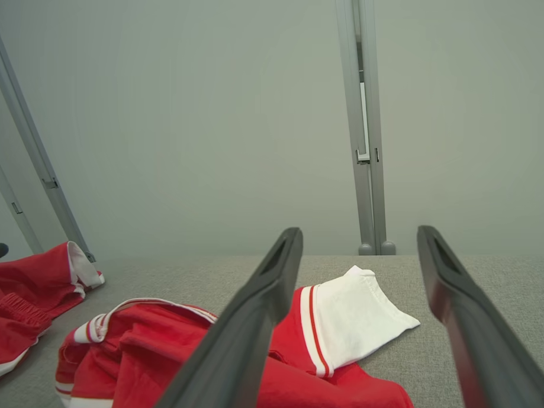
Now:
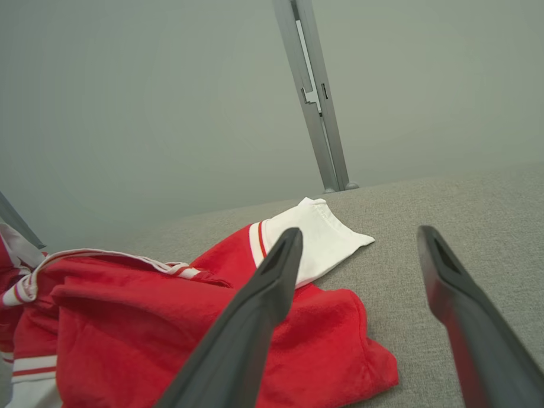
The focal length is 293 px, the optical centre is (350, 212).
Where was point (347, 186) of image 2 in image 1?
[384, 245]
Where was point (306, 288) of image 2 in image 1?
[351, 367]
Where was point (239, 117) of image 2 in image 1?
[294, 167]
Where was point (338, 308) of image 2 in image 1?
[389, 406]
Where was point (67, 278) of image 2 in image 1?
[135, 325]
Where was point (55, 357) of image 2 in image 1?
[110, 403]
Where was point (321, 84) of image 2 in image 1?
[374, 148]
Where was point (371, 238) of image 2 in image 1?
[416, 321]
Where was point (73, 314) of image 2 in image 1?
[134, 362]
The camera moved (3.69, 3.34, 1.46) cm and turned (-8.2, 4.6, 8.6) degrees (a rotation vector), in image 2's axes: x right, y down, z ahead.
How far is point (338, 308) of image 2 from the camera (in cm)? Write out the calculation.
Same point in image 1: (389, 406)
Lens distortion: small
Corrected for the turn = (389, 406) rotated by (8.2, -4.6, -8.6) degrees = (386, 344)
Disparity in x = 386 - 338 = 48 px
Pixels from centre = 386 - 350 = 36 px
Depth = (focal length * move right - pixels from centre * move ahead) / disparity = (293 * 3.69 - 36 * 1.46) / 48 = (1081.17 - 52.56) / 48 = 1028.61 / 48 = 21.4 cm
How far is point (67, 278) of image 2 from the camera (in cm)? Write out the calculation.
Same point in image 1: (135, 325)
Lens distortion: too large to triangulate
Estimated depth ≈ 20.6 cm
